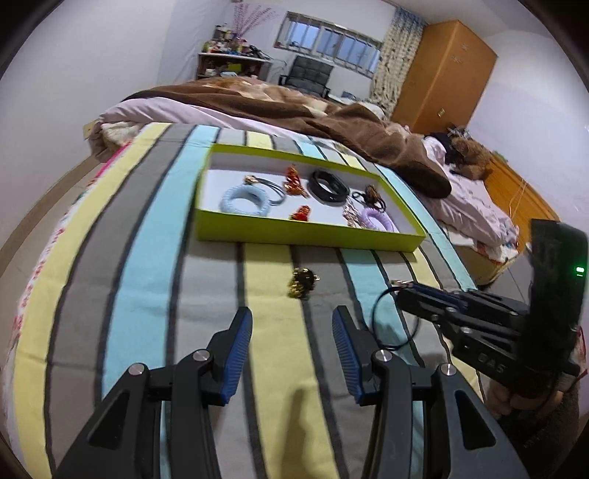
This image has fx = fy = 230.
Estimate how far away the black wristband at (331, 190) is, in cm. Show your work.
True size ≈ 5.7 cm
Endpoints: (310, 176), (345, 199)
Size in the image = √((345 − 310)² + (199 − 176)²) = 42 px
Distance from the camera = focal length × true size / size in the image = 230 × 5.7 / 42 = 31.2 cm
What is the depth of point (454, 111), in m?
1.385
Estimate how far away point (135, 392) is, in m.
0.051
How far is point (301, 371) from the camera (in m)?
0.143
